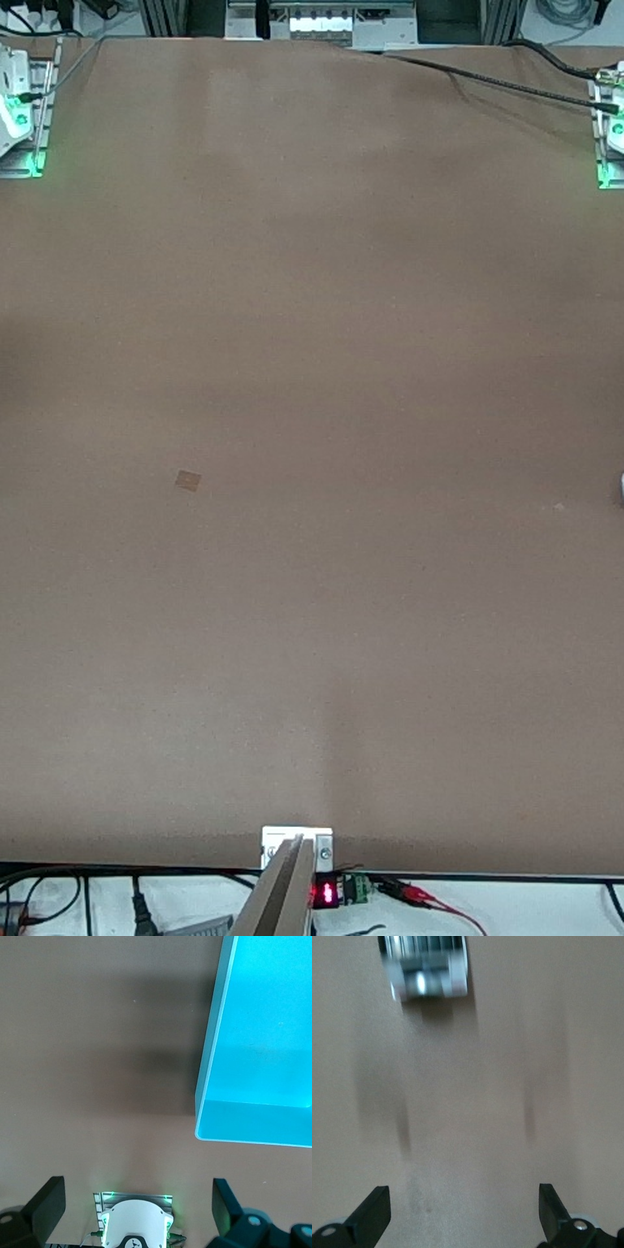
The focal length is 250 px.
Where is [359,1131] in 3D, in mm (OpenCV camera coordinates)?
(-77, 28, 183)

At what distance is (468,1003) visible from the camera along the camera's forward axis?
184mm

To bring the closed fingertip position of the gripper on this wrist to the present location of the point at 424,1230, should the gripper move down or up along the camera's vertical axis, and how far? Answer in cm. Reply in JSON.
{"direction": "down", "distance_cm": 4.0}

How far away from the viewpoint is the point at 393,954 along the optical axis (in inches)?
5.60

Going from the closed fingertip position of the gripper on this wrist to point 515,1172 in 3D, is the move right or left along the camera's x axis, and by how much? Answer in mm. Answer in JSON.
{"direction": "right", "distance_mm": 38}

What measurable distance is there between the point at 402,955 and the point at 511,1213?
19.2cm

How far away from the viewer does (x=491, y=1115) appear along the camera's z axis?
18.9 centimetres

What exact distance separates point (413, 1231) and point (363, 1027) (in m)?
0.154

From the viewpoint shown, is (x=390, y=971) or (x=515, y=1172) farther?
(x=515, y=1172)

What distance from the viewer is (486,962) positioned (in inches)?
7.20

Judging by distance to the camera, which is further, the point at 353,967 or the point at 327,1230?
the point at 353,967

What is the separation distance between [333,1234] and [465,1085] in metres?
0.116

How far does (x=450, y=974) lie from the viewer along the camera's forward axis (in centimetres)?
15.5

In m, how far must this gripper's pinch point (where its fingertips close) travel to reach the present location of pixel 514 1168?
0.046

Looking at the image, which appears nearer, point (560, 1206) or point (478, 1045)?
point (560, 1206)

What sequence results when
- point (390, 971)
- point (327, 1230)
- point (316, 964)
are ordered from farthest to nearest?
point (316, 964) → point (390, 971) → point (327, 1230)

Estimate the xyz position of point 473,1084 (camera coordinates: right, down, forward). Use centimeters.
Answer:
(0.4, -0.6, 18.7)

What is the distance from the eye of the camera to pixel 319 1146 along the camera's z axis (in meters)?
0.182

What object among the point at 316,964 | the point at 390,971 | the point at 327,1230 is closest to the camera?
the point at 327,1230

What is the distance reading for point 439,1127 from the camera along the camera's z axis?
18.7 cm

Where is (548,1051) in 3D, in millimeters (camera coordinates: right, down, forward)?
(61, -31, 190)

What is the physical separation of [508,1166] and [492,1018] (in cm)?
11.2

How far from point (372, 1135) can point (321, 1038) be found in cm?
7.6

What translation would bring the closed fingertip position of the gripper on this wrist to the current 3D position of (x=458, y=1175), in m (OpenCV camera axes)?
(-0.006, -0.001, 0.025)

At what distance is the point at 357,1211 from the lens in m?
0.123

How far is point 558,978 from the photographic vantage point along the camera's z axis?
7.37 inches
